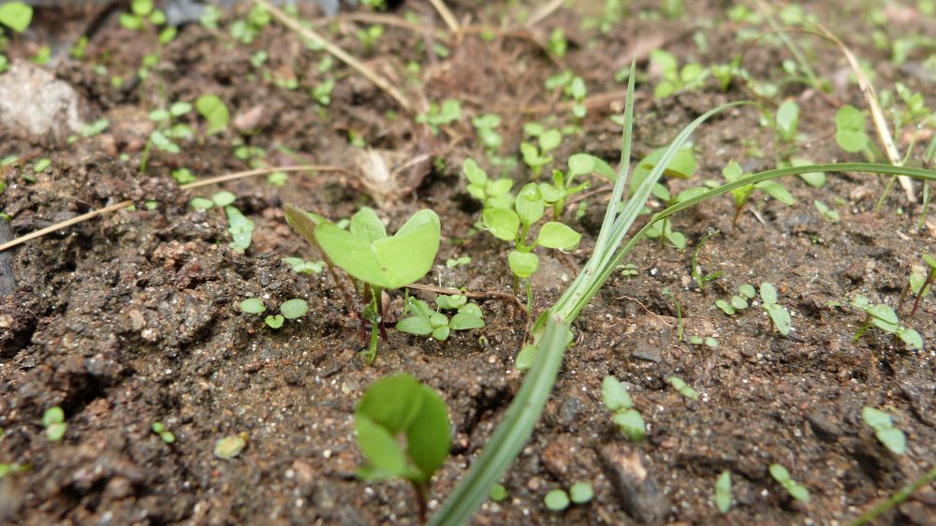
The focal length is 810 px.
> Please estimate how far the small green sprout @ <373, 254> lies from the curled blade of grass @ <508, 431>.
about 32mm
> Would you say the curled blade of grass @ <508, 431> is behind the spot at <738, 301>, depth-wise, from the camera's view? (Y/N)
N
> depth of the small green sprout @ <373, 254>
about 117mm
